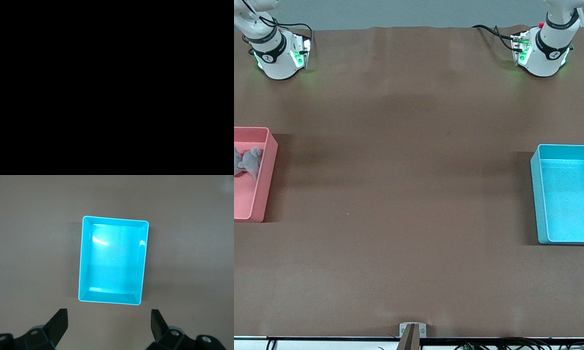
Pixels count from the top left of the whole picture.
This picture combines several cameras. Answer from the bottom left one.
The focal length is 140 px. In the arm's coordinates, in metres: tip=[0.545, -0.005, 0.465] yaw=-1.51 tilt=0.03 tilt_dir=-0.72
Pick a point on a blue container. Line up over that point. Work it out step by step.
Blue container: at (84, 262)
Where the gripper would land: (113, 271)
Error right in the image ≈ -0.118 m
Error up in the image ≈ 0.043 m
Image right, in the arm's axes = (cos(yaw), sin(yaw)) = (cos(-1.51), sin(-1.51)) = (0.061, -0.998)
Image up, in the arm's axes = (-sin(yaw), cos(yaw)) = (0.998, 0.061)
Move = error right × image right + error up × image up = -0.118 × (0.061, -0.998) + 0.043 × (0.998, 0.061) = (0.036, 0.120) m
Target = tip + move = (0.545, -0.005) + (0.036, 0.120) = (0.581, 0.115) m
Length of the move = √(0.036² + 0.120²) = 0.125 m
Lined up already (within 0.02 m)? 0.125 ≥ 0.02, so no
